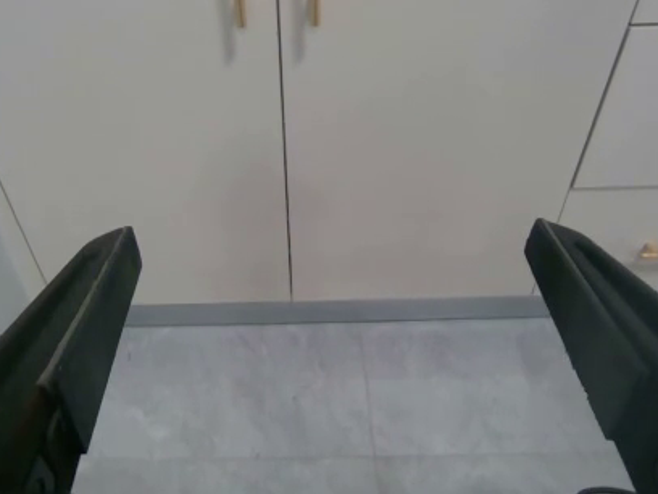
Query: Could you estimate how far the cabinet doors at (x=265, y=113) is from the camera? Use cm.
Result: 65.7
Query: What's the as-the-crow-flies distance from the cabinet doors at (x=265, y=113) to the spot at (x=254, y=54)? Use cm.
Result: 7.5
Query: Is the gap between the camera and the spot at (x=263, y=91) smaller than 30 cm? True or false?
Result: False.
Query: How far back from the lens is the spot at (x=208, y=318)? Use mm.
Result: 964
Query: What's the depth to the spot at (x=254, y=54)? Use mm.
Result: 609
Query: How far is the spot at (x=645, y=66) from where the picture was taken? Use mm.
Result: 655
